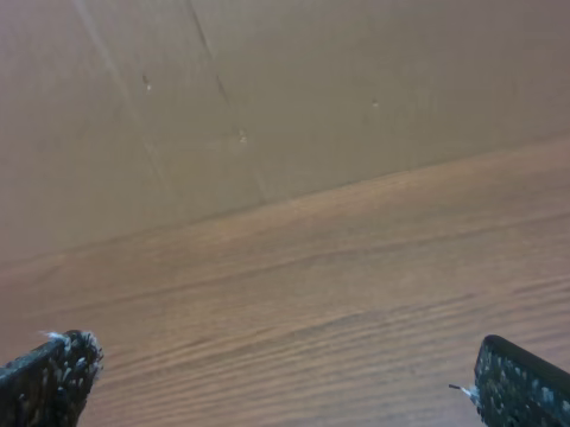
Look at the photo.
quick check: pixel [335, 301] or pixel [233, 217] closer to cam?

pixel [335, 301]

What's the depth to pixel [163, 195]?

62.4 cm

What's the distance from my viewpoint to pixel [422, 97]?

50.9 cm

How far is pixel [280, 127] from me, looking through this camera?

54.8 cm

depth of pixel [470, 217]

43.3 cm

